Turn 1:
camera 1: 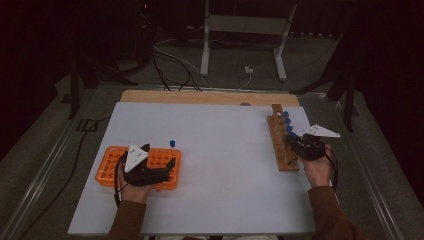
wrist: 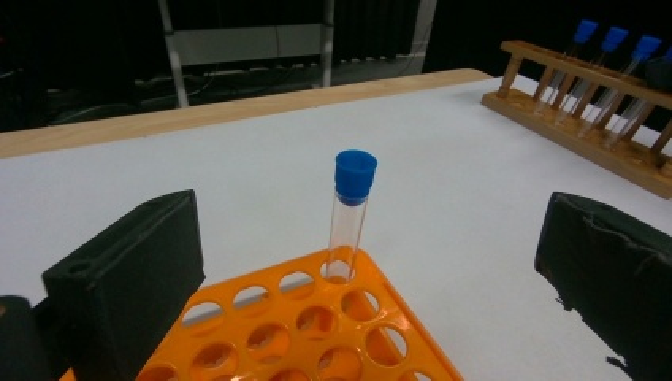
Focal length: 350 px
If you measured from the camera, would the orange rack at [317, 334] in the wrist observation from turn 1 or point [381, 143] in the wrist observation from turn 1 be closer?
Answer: The orange rack at [317, 334] in the wrist observation from turn 1.
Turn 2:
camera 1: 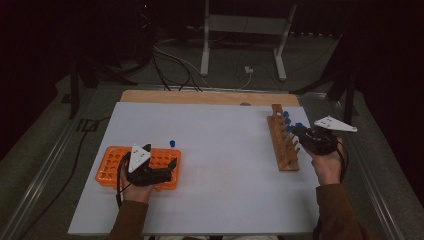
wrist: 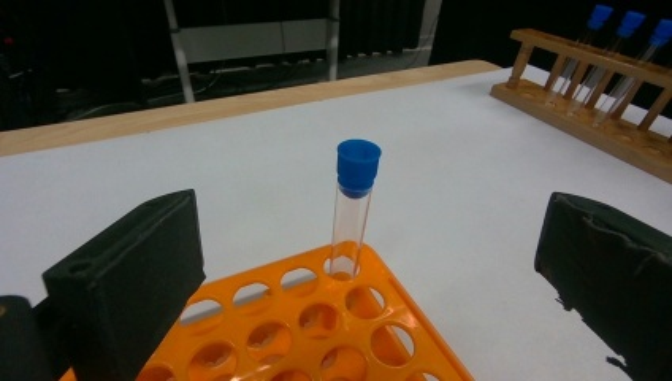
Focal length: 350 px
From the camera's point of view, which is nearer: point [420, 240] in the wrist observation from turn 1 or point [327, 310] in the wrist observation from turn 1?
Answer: Point [327, 310] in the wrist observation from turn 1.
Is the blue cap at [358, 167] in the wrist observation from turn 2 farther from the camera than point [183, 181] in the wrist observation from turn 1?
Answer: No.
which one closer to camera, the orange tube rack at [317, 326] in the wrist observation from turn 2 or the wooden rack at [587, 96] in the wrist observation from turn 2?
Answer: The orange tube rack.
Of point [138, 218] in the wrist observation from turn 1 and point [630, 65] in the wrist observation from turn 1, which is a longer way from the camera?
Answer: Point [630, 65] in the wrist observation from turn 1.
